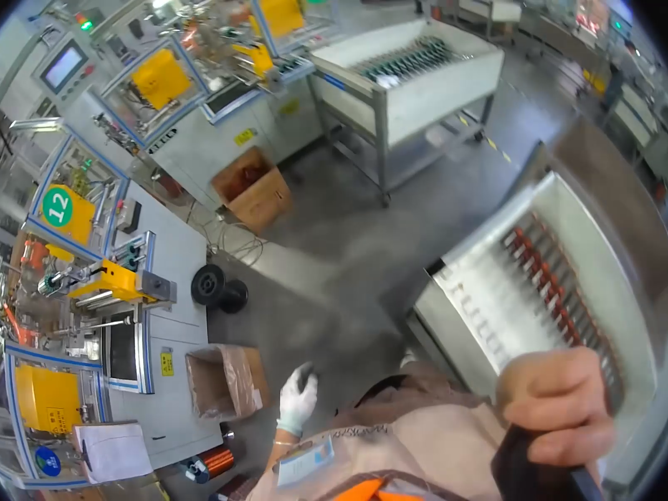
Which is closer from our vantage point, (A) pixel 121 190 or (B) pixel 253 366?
(A) pixel 121 190

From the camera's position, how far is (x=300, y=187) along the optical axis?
1.811 meters

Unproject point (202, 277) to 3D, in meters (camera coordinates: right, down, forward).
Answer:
(-0.745, 0.149, 1.323)

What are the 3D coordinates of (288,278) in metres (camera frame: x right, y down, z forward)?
(-0.266, 0.166, 1.482)

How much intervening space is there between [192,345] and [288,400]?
99.1 centimetres

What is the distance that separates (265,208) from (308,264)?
47.2 centimetres

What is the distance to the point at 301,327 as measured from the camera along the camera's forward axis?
1.324 meters

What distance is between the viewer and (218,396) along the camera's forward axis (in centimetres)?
104.1

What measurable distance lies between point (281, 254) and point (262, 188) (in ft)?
1.395

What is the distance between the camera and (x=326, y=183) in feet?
5.748

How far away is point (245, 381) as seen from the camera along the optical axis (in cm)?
106.9

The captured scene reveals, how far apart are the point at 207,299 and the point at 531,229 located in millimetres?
1548

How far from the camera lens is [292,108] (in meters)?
1.625

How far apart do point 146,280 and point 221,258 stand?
1200 mm

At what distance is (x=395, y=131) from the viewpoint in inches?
43.24

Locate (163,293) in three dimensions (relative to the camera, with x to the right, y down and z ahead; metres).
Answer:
(-0.447, 0.110, 0.563)

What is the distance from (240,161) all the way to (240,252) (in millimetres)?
620

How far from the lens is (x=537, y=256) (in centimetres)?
73.3

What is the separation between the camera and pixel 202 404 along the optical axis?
0.973 meters
